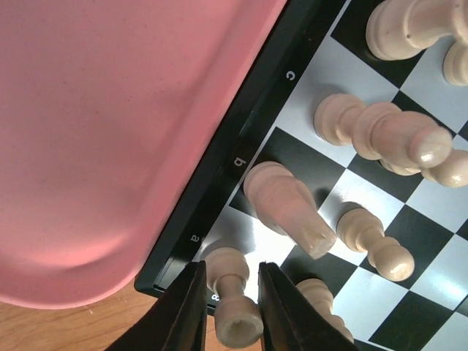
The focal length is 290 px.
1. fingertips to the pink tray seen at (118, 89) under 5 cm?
no
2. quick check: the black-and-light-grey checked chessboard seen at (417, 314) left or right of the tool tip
right
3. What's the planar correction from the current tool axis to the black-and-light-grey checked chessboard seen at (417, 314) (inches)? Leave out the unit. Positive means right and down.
3.4, 1.7
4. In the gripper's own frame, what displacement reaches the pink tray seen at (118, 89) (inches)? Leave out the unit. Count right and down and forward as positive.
-1.5, -2.3, 1.0
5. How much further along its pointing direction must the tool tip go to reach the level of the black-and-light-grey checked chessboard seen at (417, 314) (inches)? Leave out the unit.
0.9
